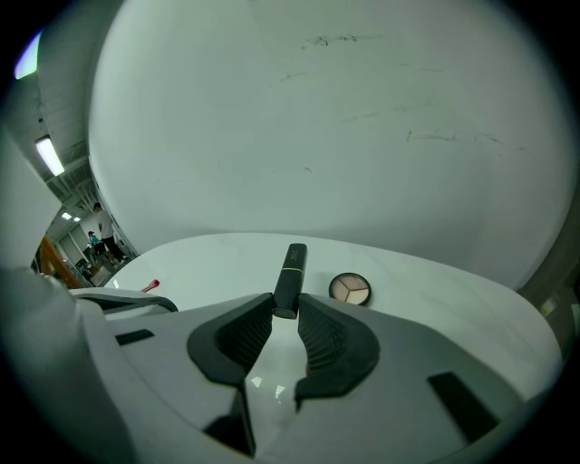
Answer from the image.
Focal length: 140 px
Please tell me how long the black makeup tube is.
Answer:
7 centimeters
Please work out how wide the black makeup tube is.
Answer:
2 centimeters
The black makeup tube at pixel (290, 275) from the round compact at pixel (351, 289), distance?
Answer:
8 centimeters
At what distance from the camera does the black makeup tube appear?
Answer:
12 centimeters
